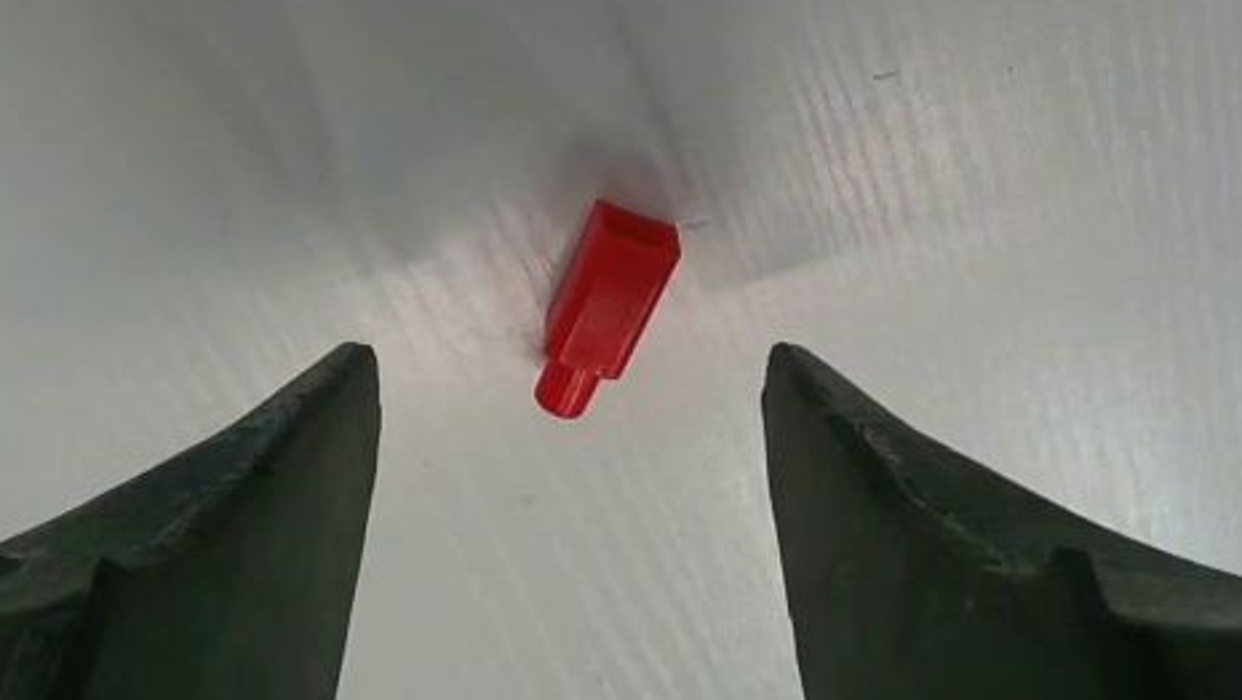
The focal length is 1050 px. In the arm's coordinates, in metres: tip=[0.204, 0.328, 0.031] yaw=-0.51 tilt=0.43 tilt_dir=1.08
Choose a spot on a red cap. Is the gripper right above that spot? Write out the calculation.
Red cap: at (623, 257)
Where the gripper would land: (570, 321)
Error right in the picture ≈ 0.008 m
Error up in the picture ≈ 0.010 m
Picture right, in the arm's axes = (cos(yaw), sin(yaw)) = (cos(-0.51), sin(-0.51)) = (0.873, -0.488)
Picture up, in the arm's axes = (-sin(yaw), cos(yaw)) = (0.488, 0.873)
Move = error right × picture right + error up × picture up = 0.008 × (0.873, -0.488) + 0.010 × (0.488, 0.873) = (0.012, 0.005) m
Goal = tip + move = (0.204, 0.328) + (0.012, 0.005) = (0.216, 0.333) m
Length of the move = √(0.012² + 0.005²) = 0.013 m
Lined up (within 0.02 m)? 0.013 < 0.02, so yes
